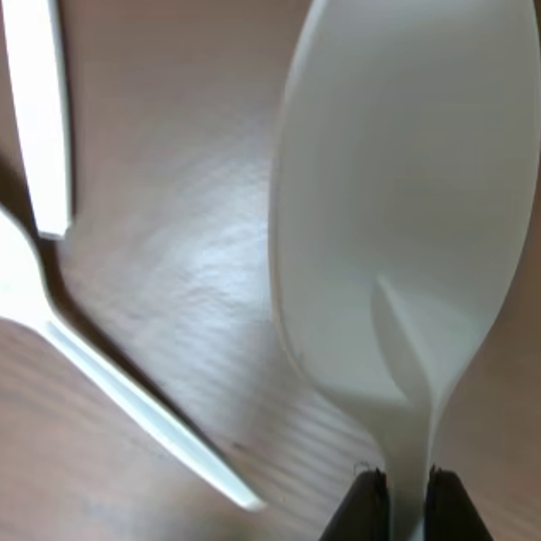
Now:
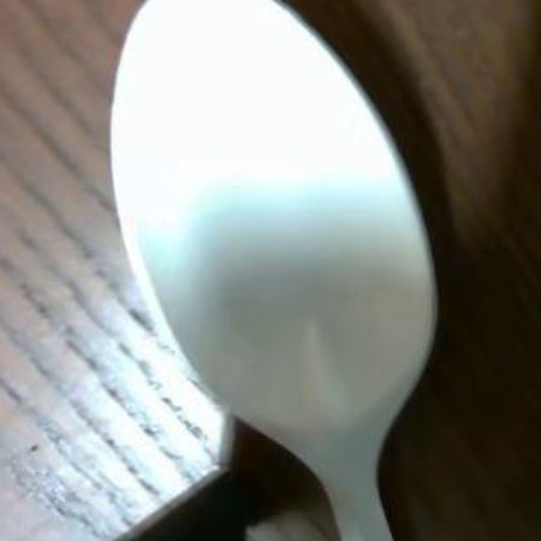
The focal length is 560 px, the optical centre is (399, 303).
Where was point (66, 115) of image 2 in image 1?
out of view
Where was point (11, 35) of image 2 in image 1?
out of view
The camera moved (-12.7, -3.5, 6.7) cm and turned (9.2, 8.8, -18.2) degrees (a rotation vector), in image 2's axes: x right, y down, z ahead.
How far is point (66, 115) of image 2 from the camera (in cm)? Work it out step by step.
Same point in image 1: out of view, so can't triangulate
Estimated depth ~ 7.5 cm
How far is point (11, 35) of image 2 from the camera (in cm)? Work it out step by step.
Same point in image 1: out of view, so can't triangulate
Estimated depth ~ 7.2 cm
